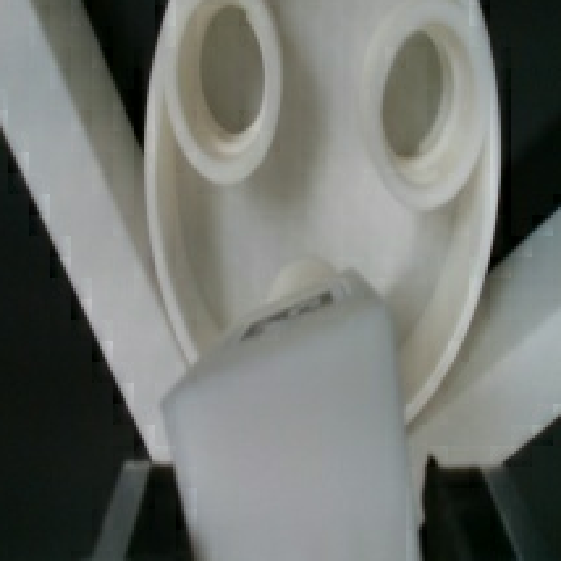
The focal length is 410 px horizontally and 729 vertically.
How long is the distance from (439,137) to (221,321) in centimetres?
8.3

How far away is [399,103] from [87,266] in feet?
0.342

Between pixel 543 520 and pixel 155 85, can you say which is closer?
pixel 155 85

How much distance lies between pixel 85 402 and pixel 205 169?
0.084 metres

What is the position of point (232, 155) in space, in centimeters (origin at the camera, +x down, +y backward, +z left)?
(-2.2, -12.9, 1.5)

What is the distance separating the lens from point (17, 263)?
158mm

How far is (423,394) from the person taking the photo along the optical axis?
0.135m

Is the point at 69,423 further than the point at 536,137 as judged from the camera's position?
Yes

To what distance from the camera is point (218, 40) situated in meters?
0.137

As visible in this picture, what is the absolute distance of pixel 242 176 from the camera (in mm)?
127

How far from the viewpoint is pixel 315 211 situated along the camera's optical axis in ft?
0.480

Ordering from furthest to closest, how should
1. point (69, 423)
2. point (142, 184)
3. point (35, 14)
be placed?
point (69, 423) > point (142, 184) > point (35, 14)

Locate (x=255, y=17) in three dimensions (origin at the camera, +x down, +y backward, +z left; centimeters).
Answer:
(-4.3, -11.9, 0.7)

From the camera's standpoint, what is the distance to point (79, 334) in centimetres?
16.3

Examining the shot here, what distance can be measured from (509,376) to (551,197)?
44 mm

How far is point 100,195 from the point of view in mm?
123

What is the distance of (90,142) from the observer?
0.121 metres

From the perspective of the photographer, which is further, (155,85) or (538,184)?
(538,184)

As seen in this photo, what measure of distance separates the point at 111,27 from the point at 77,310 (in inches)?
2.44

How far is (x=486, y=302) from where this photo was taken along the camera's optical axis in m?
0.147

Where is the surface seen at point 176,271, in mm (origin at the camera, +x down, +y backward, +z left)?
(-2, -133, 33)

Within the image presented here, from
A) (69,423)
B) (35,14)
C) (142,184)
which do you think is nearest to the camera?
(35,14)

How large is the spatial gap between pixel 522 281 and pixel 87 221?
0.142 m
